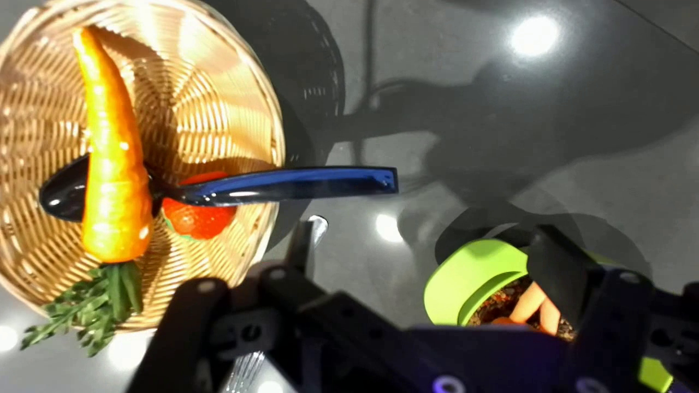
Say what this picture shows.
A wicker basket with a carrot, a red item and a dark long-handled utensil sits on a shiny gray surface, near a lime green container partly hidden by a black gripper.
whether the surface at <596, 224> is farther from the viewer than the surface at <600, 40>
Yes.
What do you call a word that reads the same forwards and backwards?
It is called a palindrome.
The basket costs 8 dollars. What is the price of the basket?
8 dollars
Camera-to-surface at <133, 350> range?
16.6 in.
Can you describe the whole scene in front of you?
On a glossy gray surface, a woven basket at the left holds an orange carrot with green leaves, a red item and a dark utensil whose handle sticks out over the rim. At the lower right is a bright green container with dark, crumbly-looking contents and some orange pieces. My black gripper covers much of the bottom edge, and lights reflect off the surface.
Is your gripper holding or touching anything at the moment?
I can't see anything clearly held in my gripper, though its dark body hides part of the view.
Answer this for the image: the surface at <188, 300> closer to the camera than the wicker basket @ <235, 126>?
Yes.
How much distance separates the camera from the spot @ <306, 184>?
8.6 in.
